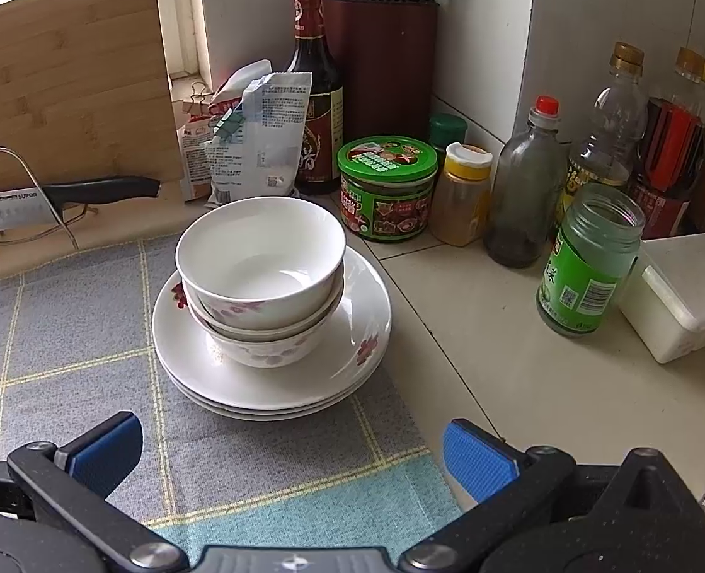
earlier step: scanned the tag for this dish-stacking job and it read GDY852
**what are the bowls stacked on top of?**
a stack of white plates

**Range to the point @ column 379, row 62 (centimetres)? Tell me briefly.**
Approximately 47.6 centimeters.

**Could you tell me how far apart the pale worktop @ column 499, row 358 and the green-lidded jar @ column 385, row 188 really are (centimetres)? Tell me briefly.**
Roughly 18.8 centimeters in a straight line.

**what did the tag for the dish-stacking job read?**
GDY852

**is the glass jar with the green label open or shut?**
open, no lid on it

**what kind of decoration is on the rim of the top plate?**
red flowers

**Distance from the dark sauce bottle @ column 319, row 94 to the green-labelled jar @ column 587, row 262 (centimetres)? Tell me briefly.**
roughly 30.9 centimeters

